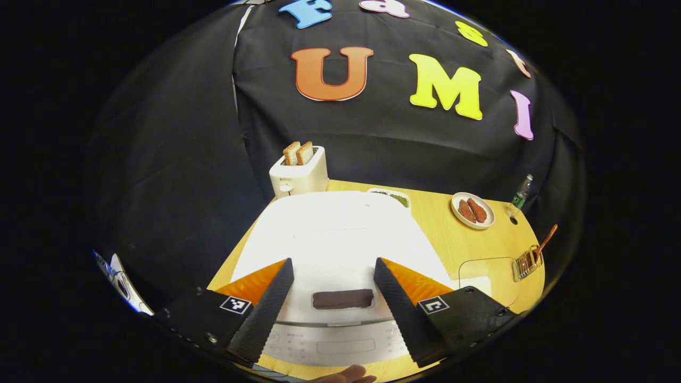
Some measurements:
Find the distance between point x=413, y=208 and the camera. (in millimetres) 525 mm
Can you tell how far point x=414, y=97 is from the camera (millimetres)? 483 mm
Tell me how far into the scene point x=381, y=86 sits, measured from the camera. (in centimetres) 48.3 cm
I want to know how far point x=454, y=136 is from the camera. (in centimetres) 53.4 cm
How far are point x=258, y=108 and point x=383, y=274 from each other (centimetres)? 74.6 cm
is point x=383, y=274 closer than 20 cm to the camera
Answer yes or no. yes
